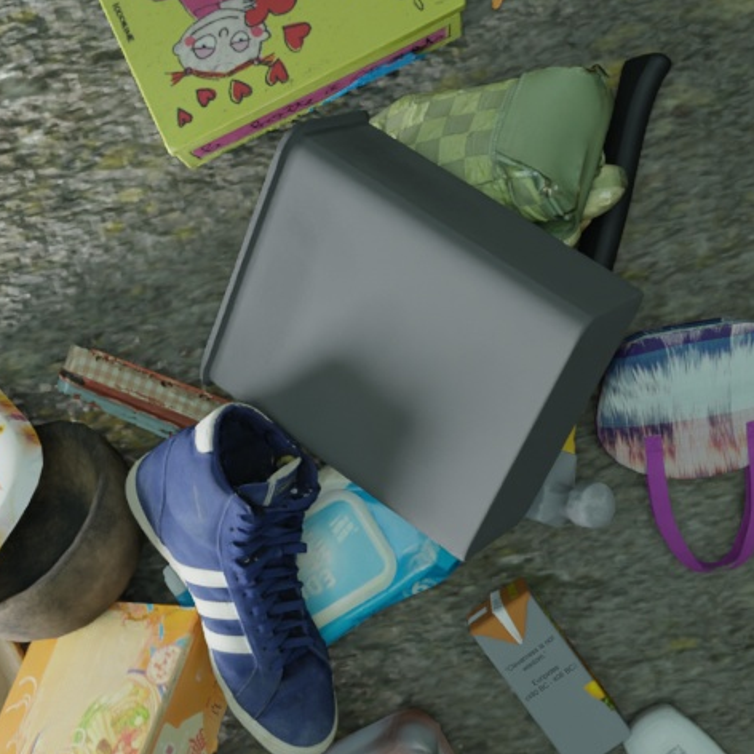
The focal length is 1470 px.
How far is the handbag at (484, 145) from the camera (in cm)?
97.5
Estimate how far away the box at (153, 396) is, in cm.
104.9
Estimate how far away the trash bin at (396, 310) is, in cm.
91.7
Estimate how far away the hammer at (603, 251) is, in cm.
98.5
